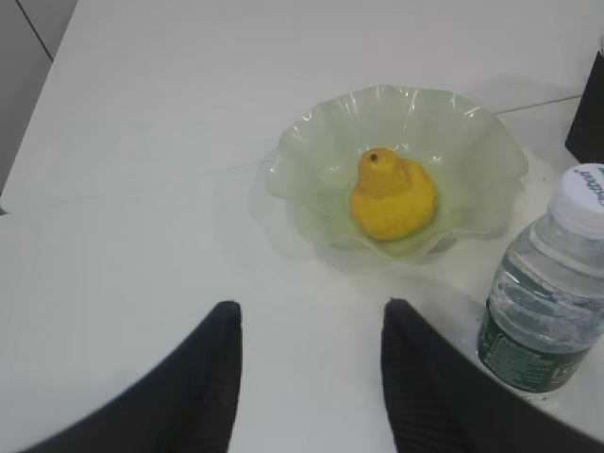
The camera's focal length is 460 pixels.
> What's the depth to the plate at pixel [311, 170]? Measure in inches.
The plate at pixel [311, 170] sits about 18.3in away.
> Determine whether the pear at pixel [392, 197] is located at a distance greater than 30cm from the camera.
yes
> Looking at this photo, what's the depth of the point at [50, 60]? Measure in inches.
The point at [50, 60] sits about 36.8in away.
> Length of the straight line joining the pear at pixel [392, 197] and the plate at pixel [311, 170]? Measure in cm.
11.3cm or so.
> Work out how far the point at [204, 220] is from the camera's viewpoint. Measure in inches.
I'd say 18.3in.
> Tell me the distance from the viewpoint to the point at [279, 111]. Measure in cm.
It's about 57.2cm away.
